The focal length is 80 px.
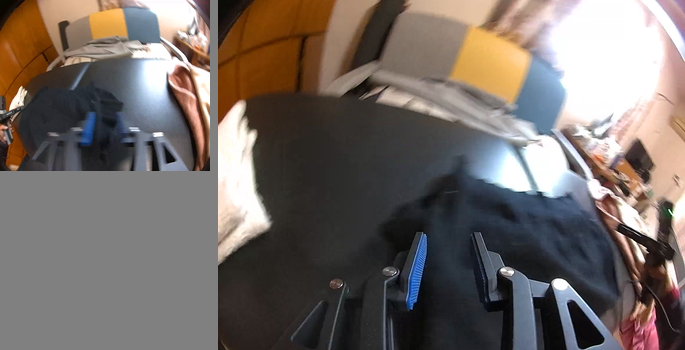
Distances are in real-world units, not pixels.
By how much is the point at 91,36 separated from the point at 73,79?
722 millimetres

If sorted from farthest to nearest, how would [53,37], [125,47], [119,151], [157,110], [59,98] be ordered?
[53,37] > [125,47] > [59,98] > [157,110] > [119,151]

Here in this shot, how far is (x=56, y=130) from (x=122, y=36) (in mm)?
859

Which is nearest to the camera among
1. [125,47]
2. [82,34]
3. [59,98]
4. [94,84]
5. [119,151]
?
[119,151]

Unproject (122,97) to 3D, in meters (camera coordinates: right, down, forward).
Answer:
(0.048, 0.015, 0.217)

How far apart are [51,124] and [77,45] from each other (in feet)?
3.28

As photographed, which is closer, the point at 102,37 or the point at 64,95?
the point at 64,95

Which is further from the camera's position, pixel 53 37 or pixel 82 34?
pixel 53 37

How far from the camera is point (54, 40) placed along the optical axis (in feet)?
3.52

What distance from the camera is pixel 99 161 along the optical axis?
117 mm

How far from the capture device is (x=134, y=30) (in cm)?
61.4

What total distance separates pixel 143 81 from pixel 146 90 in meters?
0.04

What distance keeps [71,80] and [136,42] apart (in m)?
0.62

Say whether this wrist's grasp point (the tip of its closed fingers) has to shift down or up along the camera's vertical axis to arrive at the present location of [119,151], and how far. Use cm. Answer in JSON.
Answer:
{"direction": "down", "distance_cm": 8.0}

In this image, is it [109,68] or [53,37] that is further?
[53,37]

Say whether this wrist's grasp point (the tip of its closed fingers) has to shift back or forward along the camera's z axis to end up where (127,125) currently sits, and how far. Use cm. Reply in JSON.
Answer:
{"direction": "back", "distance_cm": 5.3}

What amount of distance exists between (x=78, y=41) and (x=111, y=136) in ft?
3.45

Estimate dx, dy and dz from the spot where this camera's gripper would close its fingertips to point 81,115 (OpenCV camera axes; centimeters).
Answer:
(-5.4, 1.5, 3.6)

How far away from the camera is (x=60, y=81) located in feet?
1.18

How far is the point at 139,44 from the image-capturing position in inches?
22.14

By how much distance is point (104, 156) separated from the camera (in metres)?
0.12

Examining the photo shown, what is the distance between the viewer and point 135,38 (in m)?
0.67

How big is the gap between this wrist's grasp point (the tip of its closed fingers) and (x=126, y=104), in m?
0.09

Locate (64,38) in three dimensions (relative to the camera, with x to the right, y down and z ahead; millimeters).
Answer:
(-603, -784, 881)

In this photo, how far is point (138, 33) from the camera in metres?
0.62

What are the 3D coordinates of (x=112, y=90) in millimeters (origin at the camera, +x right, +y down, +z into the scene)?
(22, -5, 243)

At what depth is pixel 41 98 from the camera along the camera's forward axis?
0.809 feet
